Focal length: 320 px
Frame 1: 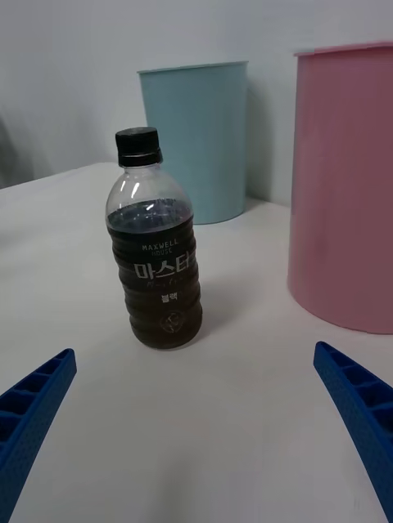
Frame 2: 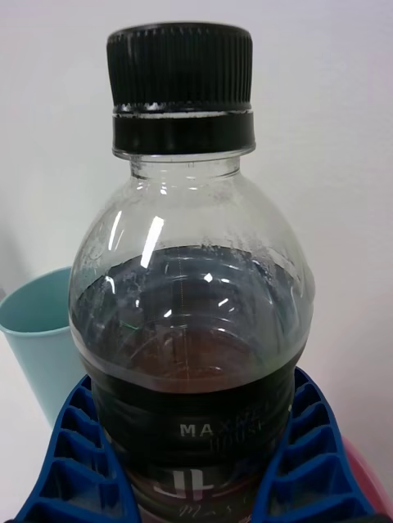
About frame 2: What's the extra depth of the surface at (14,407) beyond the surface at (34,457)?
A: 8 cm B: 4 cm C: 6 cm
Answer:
A
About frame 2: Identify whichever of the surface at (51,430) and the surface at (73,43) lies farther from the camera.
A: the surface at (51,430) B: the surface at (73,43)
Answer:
A
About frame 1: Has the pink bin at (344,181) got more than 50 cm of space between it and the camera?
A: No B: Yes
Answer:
A
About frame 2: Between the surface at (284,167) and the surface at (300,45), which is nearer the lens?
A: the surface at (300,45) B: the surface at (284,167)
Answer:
A
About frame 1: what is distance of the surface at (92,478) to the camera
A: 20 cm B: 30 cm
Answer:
A
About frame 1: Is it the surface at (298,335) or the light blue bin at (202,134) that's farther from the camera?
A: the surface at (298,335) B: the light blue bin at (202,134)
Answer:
B
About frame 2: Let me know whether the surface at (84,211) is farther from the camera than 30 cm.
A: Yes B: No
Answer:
A
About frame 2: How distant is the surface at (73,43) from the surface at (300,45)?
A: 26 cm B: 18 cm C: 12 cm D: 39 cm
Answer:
A
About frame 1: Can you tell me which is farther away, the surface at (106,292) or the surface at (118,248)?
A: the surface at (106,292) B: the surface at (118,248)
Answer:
A
